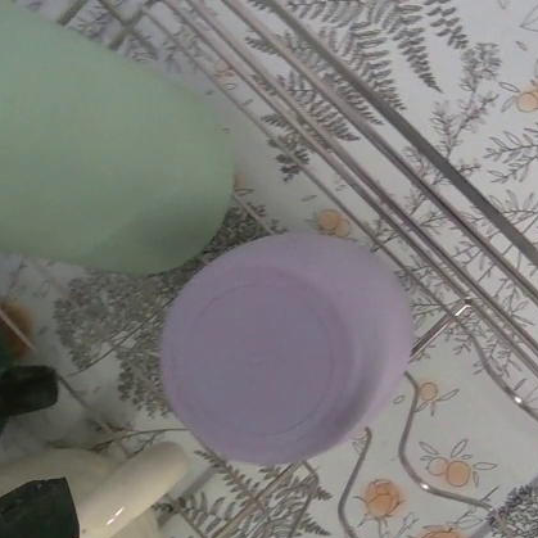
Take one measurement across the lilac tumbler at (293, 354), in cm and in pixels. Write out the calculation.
True size ≈ 5.5 cm
Edge pixels: (217, 261), (354, 429)
Apparent size = √((354 - 217)² + (429 - 261)²) = 217 px
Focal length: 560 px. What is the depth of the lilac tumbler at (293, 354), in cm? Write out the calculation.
Distance from the camera = focal length × true size / apparent size = 560 × 5.5 / 217 = 14.2 cm
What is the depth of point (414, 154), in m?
0.259
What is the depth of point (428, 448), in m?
0.267
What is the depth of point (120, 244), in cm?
19.2
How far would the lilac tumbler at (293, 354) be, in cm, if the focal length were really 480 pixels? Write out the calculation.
Distance from the camera = focal length × true size / apparent size = 480 × 5.5 / 217 = 12.2 cm
